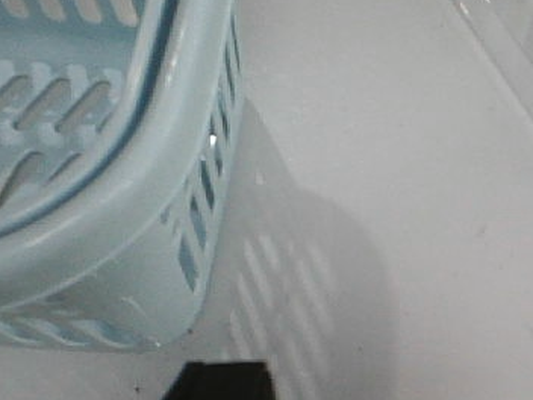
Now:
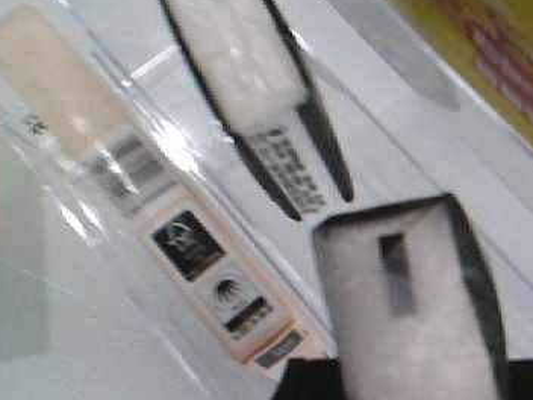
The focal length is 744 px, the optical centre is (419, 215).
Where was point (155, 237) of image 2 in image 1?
out of view
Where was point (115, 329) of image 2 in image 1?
out of view
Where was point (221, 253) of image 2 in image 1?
out of view
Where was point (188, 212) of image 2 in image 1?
out of view
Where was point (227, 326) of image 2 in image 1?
out of view
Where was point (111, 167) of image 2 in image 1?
out of view
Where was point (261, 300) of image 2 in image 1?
out of view
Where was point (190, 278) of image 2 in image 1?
out of view
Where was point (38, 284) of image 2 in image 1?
out of view
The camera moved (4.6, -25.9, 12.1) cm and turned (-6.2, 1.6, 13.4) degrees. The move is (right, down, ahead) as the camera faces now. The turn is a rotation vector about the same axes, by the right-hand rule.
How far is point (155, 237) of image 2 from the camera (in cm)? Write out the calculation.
In image 1: out of view, so can't triangulate
Estimated depth ≈ 24.1 cm
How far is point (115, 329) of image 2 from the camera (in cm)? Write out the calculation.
In image 1: out of view, so can't triangulate
Estimated depth ≈ 32.1 cm
